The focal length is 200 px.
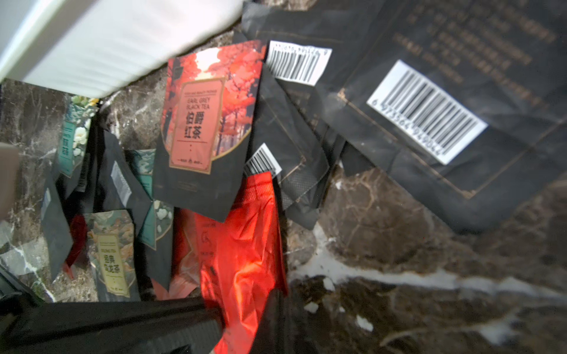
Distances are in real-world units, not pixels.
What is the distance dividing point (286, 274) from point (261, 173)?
49mm

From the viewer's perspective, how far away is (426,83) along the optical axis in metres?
0.068

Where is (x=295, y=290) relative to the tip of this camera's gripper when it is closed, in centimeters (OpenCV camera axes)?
(0.7, 0.0, 0.3)

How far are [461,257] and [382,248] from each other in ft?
0.082

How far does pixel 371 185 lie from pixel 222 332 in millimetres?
99

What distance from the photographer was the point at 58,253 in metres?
0.195

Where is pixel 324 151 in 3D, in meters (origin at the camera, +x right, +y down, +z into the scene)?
(0.019, -0.012, 0.088)

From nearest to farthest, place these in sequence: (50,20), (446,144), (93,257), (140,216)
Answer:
(446,144), (50,20), (140,216), (93,257)

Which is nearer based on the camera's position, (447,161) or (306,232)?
(447,161)

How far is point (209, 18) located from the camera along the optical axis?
10.6 centimetres

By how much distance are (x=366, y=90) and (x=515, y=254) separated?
2.77 inches

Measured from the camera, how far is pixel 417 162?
7.3 centimetres

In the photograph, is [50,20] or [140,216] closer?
[50,20]

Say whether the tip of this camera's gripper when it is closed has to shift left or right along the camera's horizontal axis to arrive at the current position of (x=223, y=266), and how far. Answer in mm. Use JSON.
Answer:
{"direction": "left", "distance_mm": 30}

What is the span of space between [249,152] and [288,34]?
0.188 ft

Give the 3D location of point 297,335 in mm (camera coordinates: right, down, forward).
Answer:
(6, 46, 64)

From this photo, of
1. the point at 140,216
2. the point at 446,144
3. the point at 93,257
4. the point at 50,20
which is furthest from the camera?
the point at 93,257

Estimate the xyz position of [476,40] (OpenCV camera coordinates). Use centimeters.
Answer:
(6.2, -4.2, 6.3)

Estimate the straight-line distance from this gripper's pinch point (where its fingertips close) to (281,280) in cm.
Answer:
0.6

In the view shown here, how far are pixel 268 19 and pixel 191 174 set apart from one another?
0.087 m

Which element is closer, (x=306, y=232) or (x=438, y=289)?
(x=438, y=289)

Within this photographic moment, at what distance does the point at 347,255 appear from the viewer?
0.088 m

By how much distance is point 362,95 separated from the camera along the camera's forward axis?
0.258 feet

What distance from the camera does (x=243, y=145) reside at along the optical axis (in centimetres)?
9.9

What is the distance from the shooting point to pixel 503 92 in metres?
0.062

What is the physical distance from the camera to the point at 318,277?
0.306 feet

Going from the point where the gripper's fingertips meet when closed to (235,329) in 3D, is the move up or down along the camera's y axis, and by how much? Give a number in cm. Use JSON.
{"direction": "down", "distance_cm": 1.8}
